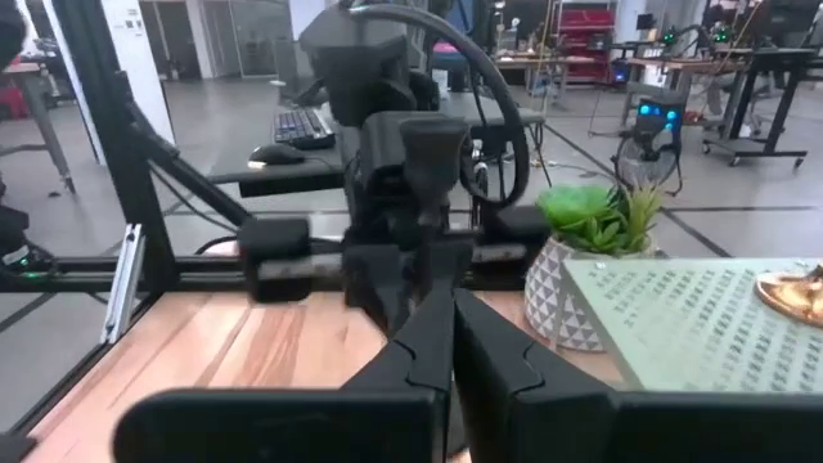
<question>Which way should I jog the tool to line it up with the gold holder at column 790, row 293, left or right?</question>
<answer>right</answer>
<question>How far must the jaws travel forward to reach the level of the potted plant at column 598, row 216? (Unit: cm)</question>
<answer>33.6cm</answer>
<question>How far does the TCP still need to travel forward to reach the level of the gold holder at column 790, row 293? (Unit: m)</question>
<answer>0.163m</answer>
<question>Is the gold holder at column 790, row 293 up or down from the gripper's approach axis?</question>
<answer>down</answer>
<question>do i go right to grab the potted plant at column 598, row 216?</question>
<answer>yes</answer>
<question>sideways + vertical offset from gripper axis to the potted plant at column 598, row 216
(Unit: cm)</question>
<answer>19.2cm right; 8.7cm down</answer>
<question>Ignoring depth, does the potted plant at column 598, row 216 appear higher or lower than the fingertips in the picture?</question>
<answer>higher</answer>
